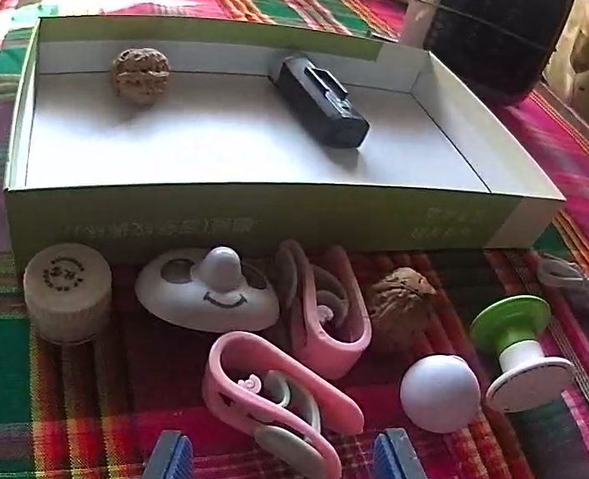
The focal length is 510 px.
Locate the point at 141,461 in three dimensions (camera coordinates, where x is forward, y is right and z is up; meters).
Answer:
(0.125, -0.042, -0.059)

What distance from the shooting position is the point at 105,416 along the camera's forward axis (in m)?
0.131

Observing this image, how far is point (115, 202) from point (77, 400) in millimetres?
60

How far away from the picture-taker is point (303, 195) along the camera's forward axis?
0.564 ft

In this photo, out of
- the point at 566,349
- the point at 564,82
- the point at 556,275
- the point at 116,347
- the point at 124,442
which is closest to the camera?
the point at 124,442

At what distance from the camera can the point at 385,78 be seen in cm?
32.4

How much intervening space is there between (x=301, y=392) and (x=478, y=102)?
218 mm

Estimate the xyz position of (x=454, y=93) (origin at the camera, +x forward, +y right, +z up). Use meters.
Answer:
(0.301, 0.099, 0.093)

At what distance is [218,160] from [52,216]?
9.6cm

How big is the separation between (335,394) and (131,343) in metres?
0.064

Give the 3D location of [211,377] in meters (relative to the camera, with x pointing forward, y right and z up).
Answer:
(0.137, -0.023, -0.038)

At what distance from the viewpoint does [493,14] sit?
1.083 ft

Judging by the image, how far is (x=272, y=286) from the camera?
17.2cm

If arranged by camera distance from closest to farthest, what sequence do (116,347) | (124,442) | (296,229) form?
(124,442) < (116,347) < (296,229)

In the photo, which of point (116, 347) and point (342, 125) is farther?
point (342, 125)

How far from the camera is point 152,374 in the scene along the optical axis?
0.145 m

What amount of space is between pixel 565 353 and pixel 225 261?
0.160 m

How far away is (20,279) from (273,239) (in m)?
0.090

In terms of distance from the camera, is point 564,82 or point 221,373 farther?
point 564,82

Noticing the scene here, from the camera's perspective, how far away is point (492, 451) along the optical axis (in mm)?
158

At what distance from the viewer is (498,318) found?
174mm

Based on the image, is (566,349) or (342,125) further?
(342,125)

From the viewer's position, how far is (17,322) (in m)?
0.144
